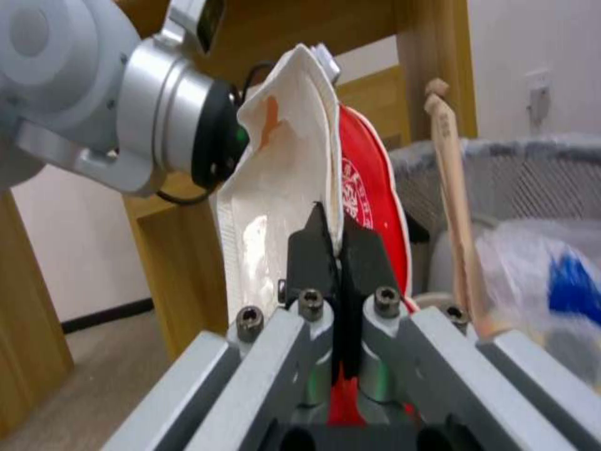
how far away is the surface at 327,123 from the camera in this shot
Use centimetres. 13.9 centimetres
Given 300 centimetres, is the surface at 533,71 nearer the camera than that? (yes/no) Yes
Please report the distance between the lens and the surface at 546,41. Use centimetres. 108.7 centimetres
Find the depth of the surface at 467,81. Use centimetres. 50.2 centimetres
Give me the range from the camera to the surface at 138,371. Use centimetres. 97.4 centimetres
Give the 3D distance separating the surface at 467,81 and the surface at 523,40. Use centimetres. 85.3 centimetres
